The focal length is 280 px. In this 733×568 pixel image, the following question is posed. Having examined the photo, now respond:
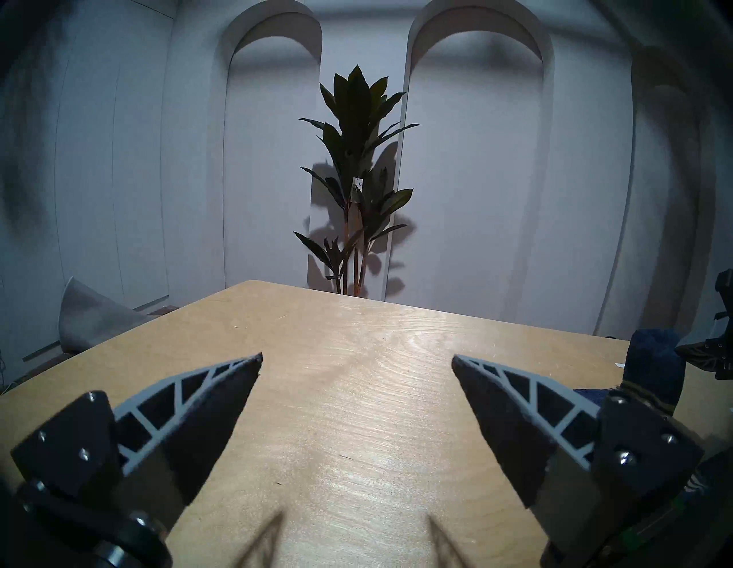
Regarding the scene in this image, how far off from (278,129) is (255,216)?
2.059 feet

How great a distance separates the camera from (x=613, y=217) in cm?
131.7

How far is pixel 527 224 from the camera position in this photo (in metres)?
1.583

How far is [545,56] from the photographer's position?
4.216 feet

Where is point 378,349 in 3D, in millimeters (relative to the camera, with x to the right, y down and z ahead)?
(22, 85, 351)

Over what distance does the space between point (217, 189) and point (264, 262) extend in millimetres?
639

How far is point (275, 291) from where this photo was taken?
514mm

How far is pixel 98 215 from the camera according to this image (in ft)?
4.797

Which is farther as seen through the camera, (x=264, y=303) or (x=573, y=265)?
(x=573, y=265)

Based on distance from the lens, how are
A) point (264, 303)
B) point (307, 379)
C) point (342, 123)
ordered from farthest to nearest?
point (342, 123)
point (264, 303)
point (307, 379)

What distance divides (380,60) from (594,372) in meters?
1.732

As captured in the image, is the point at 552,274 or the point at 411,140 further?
the point at 411,140

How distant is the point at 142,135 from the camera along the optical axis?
165.0 centimetres

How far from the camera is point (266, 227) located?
2.006 meters

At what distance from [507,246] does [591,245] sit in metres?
0.469

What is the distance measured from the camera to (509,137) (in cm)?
151.3

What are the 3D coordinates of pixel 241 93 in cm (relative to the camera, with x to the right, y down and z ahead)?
(-84.9, -134.0, 179.8)

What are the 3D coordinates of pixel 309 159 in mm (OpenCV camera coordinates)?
(-347, -818, 1811)

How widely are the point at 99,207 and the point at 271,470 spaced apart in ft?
6.965

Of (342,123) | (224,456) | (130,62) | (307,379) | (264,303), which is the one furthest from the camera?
(130,62)

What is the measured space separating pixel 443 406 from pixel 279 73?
7.225 feet

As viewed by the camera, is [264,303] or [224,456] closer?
[224,456]

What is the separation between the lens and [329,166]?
5.366 feet
